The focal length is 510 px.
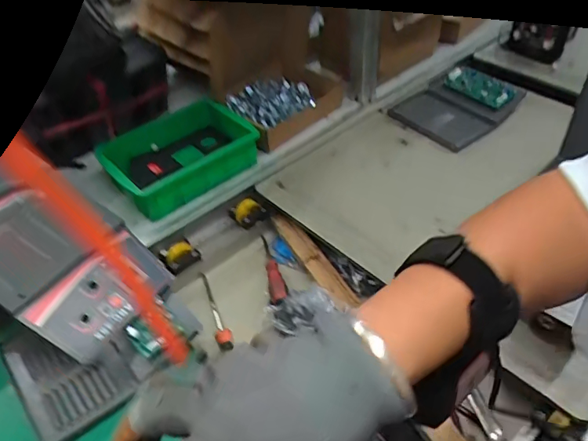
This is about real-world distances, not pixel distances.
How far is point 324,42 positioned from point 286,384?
0.919 metres

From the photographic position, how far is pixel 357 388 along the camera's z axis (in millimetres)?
223

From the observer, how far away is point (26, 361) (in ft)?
2.119

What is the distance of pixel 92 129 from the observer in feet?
2.938

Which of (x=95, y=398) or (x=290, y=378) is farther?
(x=95, y=398)

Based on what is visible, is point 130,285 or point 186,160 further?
point 186,160

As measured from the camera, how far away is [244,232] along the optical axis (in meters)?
0.896

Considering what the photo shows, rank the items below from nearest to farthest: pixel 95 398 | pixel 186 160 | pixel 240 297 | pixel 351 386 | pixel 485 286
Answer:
pixel 351 386 < pixel 485 286 < pixel 95 398 < pixel 240 297 < pixel 186 160

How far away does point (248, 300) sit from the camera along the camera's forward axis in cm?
81.3

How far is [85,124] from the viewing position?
88.1 cm

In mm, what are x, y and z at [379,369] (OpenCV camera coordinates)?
(39, 68, 233)

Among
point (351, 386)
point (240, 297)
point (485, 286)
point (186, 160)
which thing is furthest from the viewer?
point (186, 160)

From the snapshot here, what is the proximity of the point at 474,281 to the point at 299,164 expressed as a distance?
72.9cm

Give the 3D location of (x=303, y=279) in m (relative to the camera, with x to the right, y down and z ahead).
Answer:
(0.016, 0.098, 0.836)

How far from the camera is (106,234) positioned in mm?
673

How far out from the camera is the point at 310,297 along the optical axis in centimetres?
74.6

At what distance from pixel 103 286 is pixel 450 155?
0.755m

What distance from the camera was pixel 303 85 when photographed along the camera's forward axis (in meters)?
1.036

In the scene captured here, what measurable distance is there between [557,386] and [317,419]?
51.2 centimetres

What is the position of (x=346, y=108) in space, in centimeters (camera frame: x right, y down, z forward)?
(11.0, -23.5, 106.6)

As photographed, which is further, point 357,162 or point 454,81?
point 454,81

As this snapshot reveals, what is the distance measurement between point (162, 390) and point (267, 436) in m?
0.064

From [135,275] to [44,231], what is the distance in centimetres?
13.1
